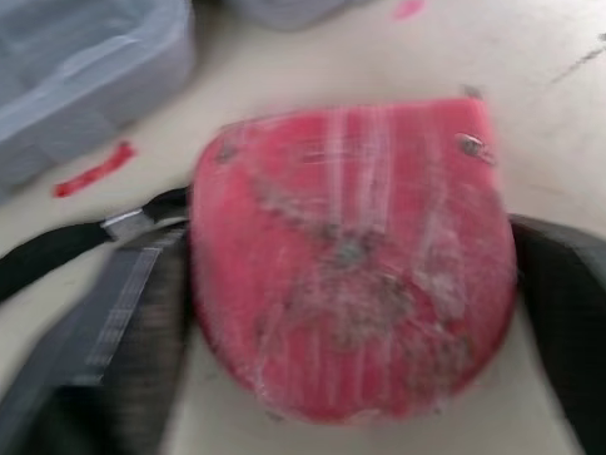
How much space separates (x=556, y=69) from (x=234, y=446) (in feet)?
0.338

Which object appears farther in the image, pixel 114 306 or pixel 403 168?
pixel 403 168

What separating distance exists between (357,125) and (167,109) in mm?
45

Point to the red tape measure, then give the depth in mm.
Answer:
[353, 253], 82 mm

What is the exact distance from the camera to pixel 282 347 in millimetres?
79

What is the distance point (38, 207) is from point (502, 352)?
97 millimetres

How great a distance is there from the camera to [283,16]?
108 mm

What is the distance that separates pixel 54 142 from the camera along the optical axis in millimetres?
97

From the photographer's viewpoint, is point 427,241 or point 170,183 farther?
point 170,183

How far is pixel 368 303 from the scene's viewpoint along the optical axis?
8.0cm

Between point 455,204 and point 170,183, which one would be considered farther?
point 170,183

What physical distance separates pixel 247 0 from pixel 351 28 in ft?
0.082

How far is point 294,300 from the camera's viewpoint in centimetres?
8.0

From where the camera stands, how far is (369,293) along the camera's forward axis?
0.080m

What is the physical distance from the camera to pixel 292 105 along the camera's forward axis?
10.9cm

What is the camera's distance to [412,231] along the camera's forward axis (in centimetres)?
8.3

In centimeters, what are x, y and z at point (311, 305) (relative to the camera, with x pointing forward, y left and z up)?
(8.0, -0.1, -1.2)

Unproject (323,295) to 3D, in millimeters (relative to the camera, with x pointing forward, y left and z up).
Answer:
(80, -3, -11)
